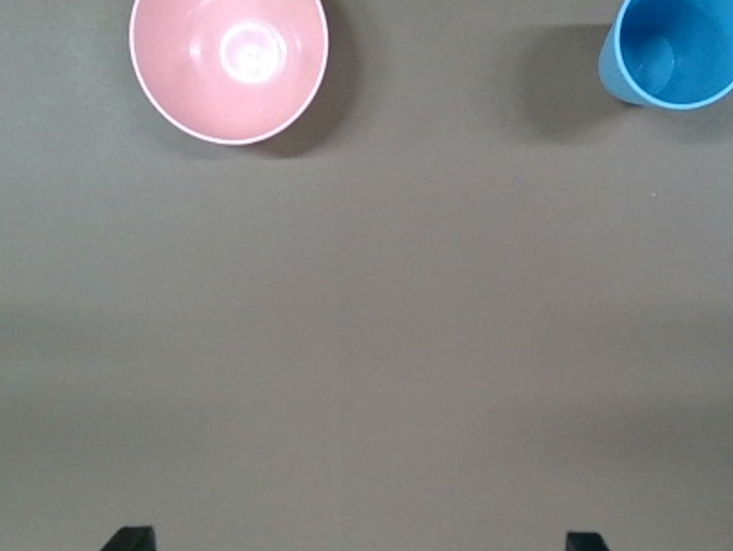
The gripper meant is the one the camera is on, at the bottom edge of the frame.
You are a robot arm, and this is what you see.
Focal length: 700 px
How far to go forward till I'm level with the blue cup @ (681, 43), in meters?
0.342 m

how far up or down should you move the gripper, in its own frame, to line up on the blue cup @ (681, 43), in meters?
Up: 0.196 m

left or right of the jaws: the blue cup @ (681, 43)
Right

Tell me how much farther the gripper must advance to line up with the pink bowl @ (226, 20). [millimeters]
366 mm

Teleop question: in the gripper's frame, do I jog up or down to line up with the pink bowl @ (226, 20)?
Up

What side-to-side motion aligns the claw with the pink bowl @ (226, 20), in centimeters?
Left: 12.1 cm

